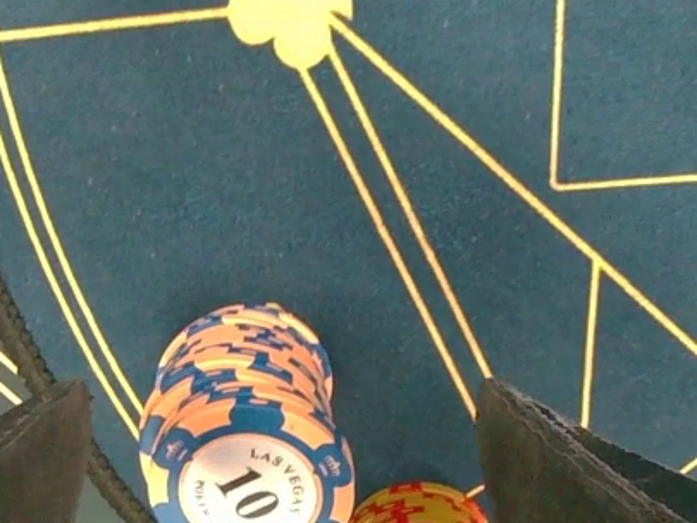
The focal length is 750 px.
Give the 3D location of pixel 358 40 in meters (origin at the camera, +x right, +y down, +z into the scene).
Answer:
(0.002, -0.046, 0.159)

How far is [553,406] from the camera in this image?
7.50 inches

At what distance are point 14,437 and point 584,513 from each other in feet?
0.259

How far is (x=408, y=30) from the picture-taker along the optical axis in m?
0.158

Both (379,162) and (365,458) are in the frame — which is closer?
(379,162)

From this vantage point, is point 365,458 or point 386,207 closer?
point 386,207

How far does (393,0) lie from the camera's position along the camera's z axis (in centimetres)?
15.6

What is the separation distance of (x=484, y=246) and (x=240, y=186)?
0.057 m

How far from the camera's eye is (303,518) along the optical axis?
14.4cm

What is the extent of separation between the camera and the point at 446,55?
160mm

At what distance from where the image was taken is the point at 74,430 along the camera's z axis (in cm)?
13.2

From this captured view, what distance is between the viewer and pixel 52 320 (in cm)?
18.0

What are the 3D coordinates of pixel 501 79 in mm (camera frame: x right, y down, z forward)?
(32, -38, 162)

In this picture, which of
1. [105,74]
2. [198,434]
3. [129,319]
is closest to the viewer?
[198,434]

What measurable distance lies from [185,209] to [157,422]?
0.166ft

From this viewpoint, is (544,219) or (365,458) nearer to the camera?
(544,219)

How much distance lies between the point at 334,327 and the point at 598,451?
0.087m

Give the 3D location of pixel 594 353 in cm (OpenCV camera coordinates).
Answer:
(5.9, 2.3, 18.5)

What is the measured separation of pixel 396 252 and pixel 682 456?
0.094m

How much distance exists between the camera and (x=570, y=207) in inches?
6.78

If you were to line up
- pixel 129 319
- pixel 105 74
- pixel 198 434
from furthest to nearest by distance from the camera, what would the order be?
pixel 129 319 → pixel 105 74 → pixel 198 434

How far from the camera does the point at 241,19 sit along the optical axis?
6.17 inches

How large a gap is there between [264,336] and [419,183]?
48 millimetres
